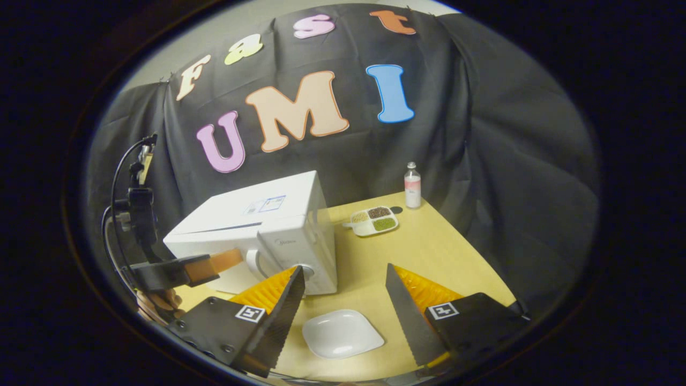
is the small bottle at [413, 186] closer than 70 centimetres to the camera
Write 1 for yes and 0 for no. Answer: 1
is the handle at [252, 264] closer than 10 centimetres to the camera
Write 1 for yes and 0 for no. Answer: 0
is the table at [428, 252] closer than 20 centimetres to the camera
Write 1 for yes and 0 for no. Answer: 0
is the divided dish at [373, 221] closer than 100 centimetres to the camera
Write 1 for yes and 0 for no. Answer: 1
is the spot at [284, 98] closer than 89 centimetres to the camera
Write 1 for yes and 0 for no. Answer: 1
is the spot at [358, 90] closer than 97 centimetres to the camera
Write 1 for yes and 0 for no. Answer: 1
